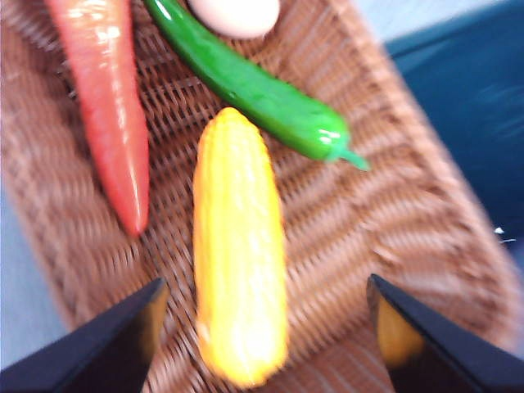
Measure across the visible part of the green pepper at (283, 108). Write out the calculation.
Real size ≈ 16.0 cm
Edge pixels: (154, 19), (368, 168)
Size in the image = sqrt((368 - 154)^2 + (168 - 19)^2) = 261 px
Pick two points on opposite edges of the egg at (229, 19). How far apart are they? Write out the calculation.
Real size ≈ 4.9 cm
Edge pixels: (200, 19), (277, 19)
Size in the image = 277 - 200 = 77 px
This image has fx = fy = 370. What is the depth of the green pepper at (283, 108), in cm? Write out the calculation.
Depth = focal length * real size / size in the image = 370 * 16.0 / 261 = 22.7 cm
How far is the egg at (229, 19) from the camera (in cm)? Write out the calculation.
Depth = focal length * real size / size in the image = 370 * 4.9 / 77 = 23.5 cm
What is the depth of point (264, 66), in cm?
25.0
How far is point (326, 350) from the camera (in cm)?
22.0
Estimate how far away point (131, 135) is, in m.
0.203
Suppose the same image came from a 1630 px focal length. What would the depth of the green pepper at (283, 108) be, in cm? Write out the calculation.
Depth = focal length * real size / size in the image = 1630 * 16.0 / 261 = 99.9 cm
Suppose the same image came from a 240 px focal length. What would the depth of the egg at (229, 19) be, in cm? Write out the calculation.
Depth = focal length * real size / size in the image = 240 * 4.9 / 77 = 15.3 cm
